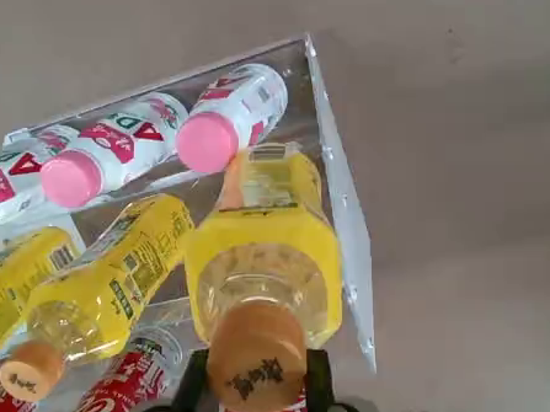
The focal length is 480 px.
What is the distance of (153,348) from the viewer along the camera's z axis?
1.233ft

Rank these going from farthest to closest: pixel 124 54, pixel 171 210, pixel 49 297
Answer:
pixel 124 54 → pixel 171 210 → pixel 49 297

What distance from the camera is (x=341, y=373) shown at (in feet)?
2.045

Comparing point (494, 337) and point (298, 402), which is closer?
point (298, 402)

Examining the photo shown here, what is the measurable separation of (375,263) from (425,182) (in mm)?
113

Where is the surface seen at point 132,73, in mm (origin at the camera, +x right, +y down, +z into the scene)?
(-153, -143, 515)

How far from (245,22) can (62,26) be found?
19.9cm

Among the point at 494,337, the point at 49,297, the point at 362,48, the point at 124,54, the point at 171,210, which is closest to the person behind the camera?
the point at 49,297

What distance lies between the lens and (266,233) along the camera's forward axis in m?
0.179

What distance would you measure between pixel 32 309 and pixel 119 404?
87 millimetres

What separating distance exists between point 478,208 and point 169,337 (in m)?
0.345

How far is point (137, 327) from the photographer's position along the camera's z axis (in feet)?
1.219

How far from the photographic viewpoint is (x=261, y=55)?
481mm

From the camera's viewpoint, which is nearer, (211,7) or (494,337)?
(211,7)

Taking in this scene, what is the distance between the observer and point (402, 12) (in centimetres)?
44.8

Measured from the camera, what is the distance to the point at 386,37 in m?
0.459

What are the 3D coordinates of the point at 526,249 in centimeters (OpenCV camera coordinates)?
(27.8, 4.8, 51.7)

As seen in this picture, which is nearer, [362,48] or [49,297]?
[49,297]

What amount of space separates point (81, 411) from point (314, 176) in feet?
0.733

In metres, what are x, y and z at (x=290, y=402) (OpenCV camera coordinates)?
(0.005, 0.057, 0.138)

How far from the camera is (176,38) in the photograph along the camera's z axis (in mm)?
493

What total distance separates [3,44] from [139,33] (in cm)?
16.1

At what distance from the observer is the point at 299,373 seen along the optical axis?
136mm
